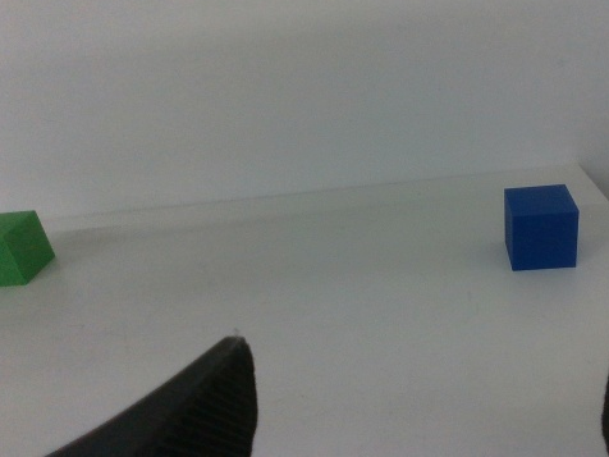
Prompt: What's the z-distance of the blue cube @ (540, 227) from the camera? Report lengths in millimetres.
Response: Maybe 443 millimetres.

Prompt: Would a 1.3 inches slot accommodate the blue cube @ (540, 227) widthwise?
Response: Nope

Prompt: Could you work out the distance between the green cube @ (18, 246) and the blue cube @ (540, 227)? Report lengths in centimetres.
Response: Close to 45.9 centimetres.

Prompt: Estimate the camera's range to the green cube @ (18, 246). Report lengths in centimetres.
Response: Roughly 52.5 centimetres.

